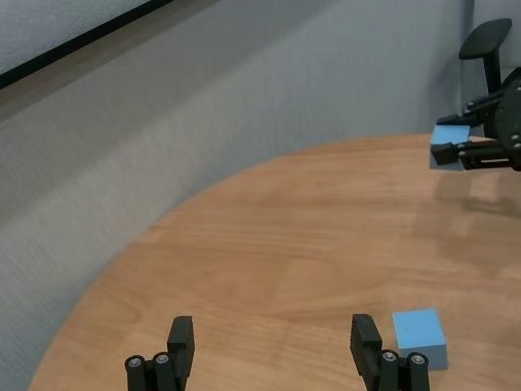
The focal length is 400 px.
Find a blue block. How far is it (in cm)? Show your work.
Location: (418, 330)
Edge pixels: (398, 343), (445, 337)
Size in the image = √((445 - 398)² + (343 - 337)²) = 47 px
Actual size ≈ 3.0 cm
Distance = focal length · actual size / size in the image = 400 · 3.0 / 47 = 25.5 cm
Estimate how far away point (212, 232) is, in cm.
50.2
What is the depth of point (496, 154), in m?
0.313
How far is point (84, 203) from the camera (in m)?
0.493
